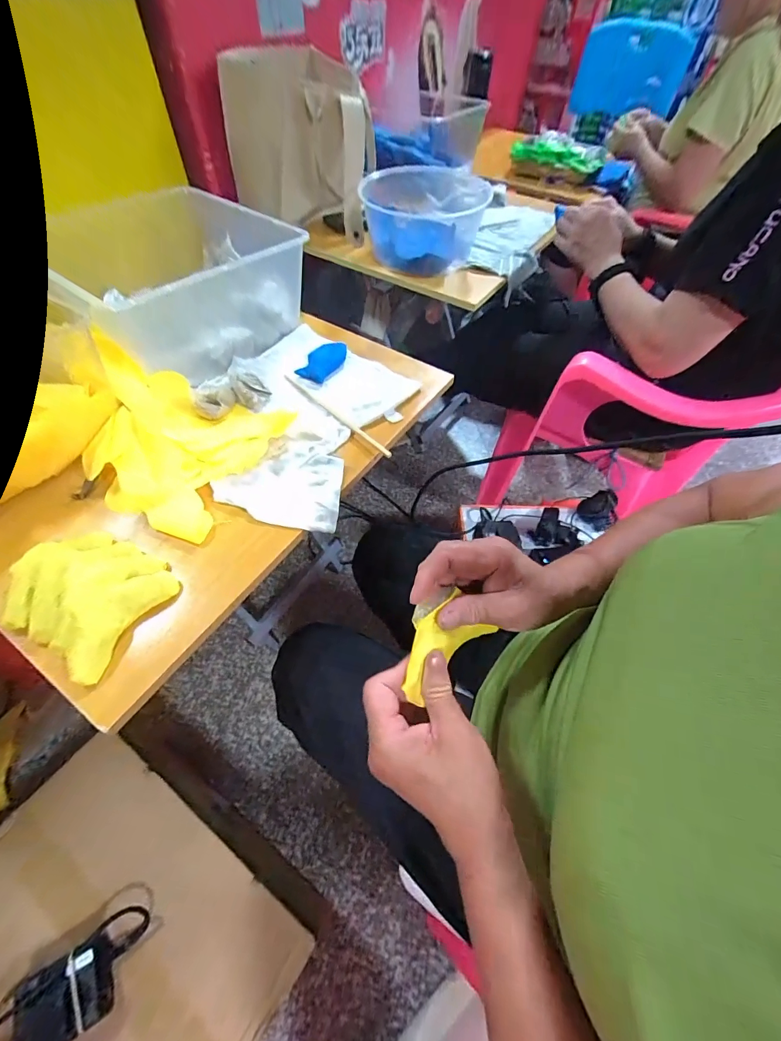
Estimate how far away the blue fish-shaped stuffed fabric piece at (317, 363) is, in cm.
59.7
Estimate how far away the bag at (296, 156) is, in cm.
73.8
